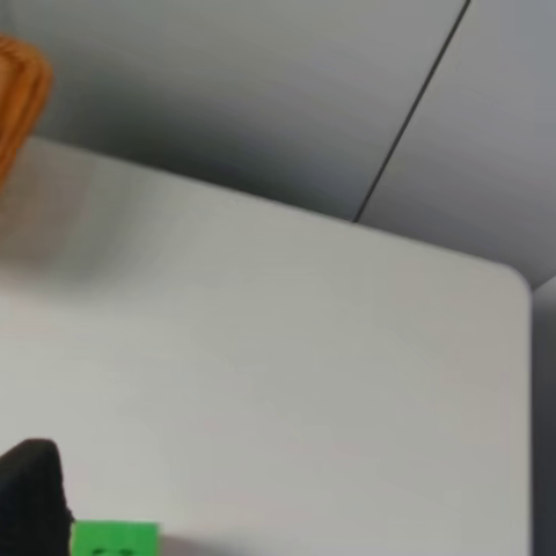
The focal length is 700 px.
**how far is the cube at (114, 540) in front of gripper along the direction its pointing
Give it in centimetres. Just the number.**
25.6

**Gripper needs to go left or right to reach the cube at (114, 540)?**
left

